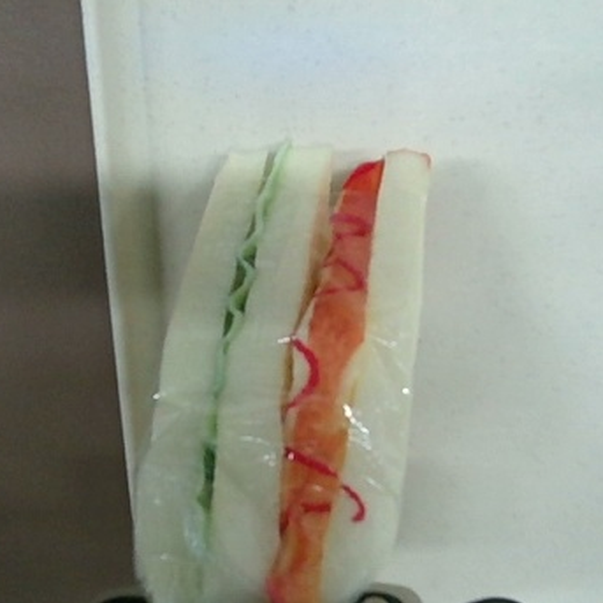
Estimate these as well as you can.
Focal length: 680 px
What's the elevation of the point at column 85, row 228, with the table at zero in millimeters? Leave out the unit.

0

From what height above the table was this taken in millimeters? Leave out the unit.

188

